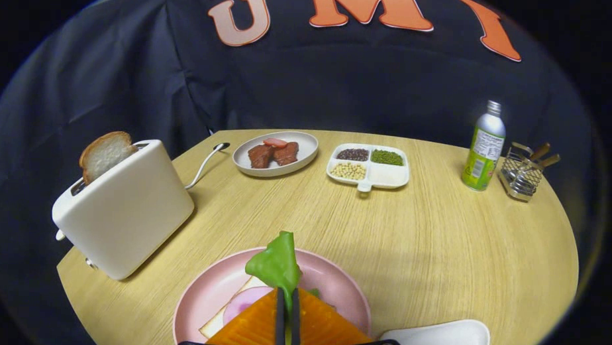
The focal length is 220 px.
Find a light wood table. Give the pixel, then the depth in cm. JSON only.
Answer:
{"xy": [443, 248], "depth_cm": 23.1}

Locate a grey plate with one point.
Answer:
[304,155]

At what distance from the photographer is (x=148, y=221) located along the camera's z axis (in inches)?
10.13

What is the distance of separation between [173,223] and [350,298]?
301mm

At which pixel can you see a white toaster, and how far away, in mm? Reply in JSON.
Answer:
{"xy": [128, 211], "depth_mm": 225}

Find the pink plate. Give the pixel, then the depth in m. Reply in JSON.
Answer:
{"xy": [203, 297], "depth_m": 0.184}

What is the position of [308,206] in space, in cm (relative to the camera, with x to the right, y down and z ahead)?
(0.4, 6.2, 34.7)

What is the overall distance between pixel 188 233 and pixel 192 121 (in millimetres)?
902

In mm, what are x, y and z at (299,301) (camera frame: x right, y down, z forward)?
(-3, 86, 106)

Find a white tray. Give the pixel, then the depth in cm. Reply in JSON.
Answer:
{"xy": [393, 177], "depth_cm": 37.5}

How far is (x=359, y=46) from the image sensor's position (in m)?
0.542

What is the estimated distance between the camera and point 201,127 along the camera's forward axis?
3.404 ft

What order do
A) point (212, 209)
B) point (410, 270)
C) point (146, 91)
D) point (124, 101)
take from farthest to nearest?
point (146, 91), point (124, 101), point (212, 209), point (410, 270)

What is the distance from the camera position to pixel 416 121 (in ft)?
1.996

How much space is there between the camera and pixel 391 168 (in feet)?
1.307

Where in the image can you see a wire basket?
(522, 174)

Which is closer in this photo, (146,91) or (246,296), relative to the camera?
(246,296)

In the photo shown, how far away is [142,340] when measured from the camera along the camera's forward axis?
0.408ft

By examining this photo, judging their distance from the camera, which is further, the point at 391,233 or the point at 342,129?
the point at 342,129

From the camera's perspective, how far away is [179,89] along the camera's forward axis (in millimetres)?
898

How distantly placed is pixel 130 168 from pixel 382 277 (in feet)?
1.186

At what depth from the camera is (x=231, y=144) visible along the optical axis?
67.2cm

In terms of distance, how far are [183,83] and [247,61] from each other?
1.326ft
